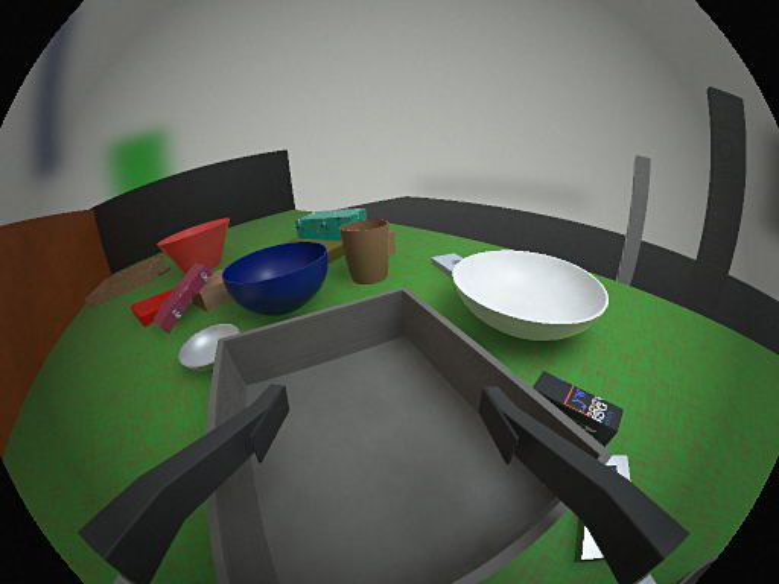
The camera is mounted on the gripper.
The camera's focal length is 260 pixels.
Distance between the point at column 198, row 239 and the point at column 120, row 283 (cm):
35
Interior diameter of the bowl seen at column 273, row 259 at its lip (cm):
15
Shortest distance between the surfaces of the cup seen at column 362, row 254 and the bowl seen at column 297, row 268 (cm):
3
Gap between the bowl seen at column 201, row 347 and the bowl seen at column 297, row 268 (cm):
3
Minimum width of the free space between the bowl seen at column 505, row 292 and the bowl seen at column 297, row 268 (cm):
16
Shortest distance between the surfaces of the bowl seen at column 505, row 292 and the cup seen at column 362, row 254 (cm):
11
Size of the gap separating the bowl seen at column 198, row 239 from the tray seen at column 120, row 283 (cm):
11
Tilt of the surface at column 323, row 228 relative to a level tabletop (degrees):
90
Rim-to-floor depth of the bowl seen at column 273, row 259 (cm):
7
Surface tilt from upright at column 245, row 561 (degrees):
0
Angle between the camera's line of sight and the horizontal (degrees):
27
